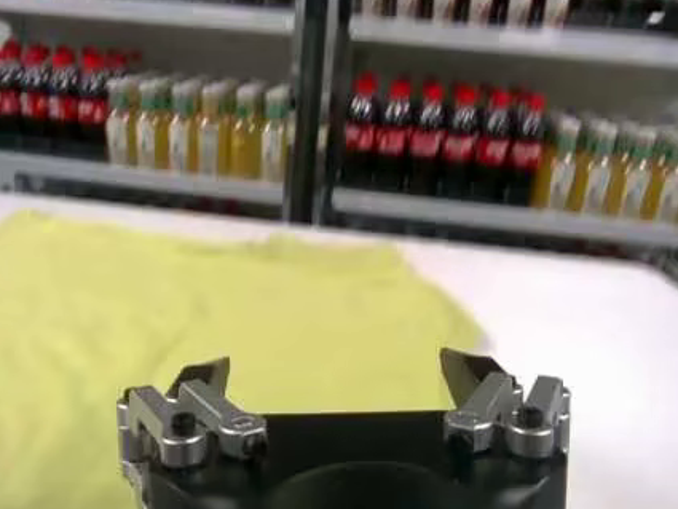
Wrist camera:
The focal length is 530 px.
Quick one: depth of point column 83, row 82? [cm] 97.0 cm.
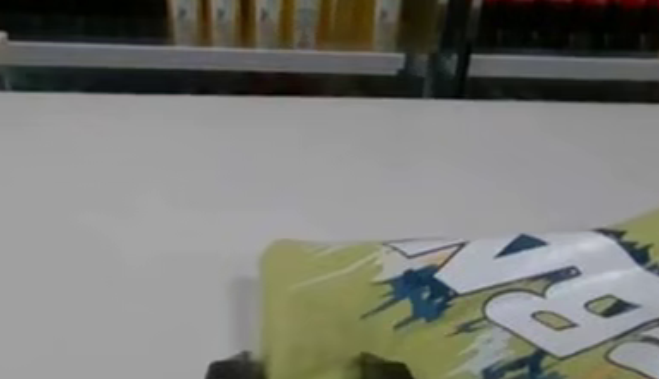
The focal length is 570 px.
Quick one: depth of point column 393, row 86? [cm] 113.9 cm.
